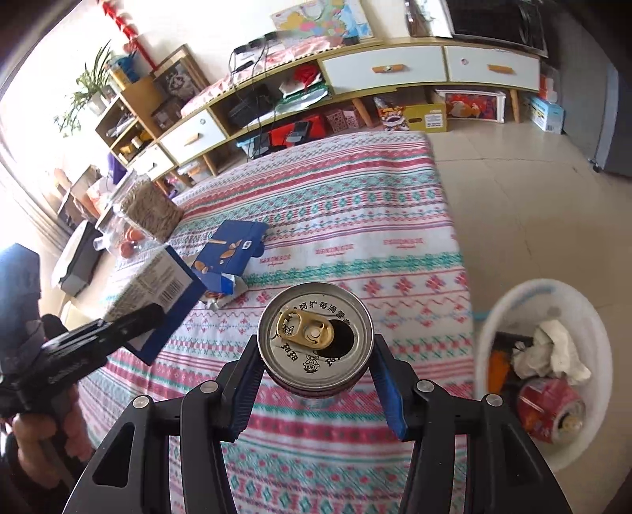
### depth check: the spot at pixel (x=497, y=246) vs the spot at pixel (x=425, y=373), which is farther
spot at pixel (x=497, y=246)

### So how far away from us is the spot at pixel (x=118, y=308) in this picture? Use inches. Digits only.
5.4

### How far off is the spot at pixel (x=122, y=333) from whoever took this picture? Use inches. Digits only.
5.0

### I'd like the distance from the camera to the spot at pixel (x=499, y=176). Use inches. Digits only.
22.9

